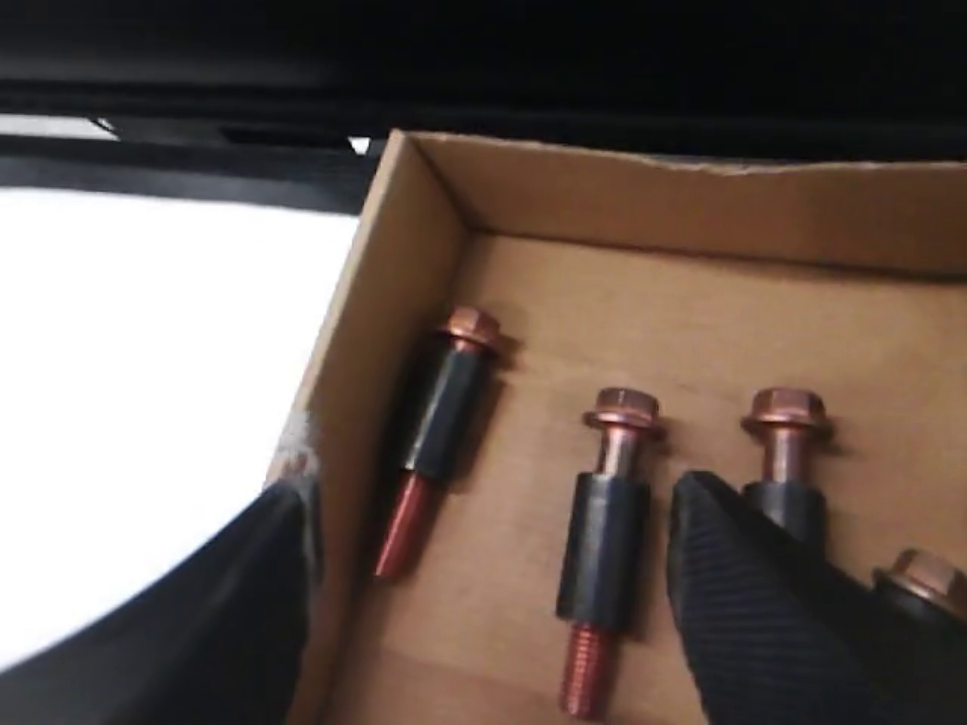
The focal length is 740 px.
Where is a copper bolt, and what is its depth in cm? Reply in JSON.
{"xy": [787, 416], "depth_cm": 17.3}
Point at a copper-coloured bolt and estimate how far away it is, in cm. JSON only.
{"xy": [925, 574], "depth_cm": 15.7}
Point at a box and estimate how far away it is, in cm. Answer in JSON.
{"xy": [700, 286], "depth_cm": 20.8}
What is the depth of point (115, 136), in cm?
30.4
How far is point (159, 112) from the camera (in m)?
0.310
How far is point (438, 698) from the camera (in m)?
0.179
